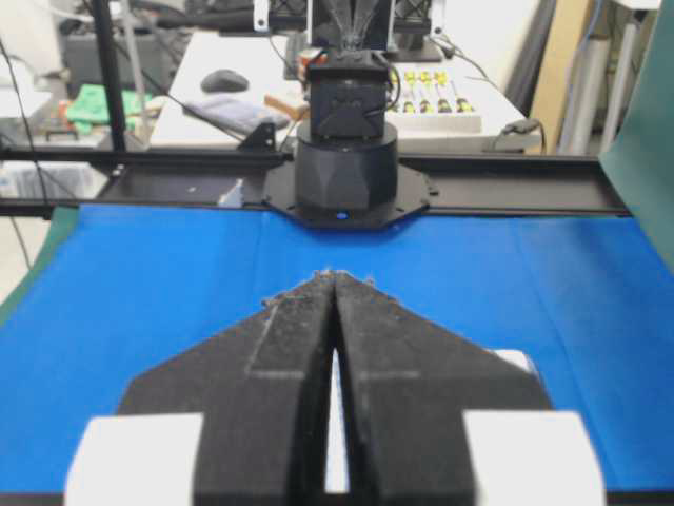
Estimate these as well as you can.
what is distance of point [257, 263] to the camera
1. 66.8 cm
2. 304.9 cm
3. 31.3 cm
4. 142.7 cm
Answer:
1. 66.8 cm
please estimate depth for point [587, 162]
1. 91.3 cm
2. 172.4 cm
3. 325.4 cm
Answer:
1. 91.3 cm
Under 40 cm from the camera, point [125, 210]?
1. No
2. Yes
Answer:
1. No
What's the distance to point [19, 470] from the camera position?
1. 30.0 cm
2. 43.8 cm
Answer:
2. 43.8 cm
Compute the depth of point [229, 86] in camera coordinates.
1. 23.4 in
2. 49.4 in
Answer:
2. 49.4 in
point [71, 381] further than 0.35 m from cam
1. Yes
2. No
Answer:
1. Yes
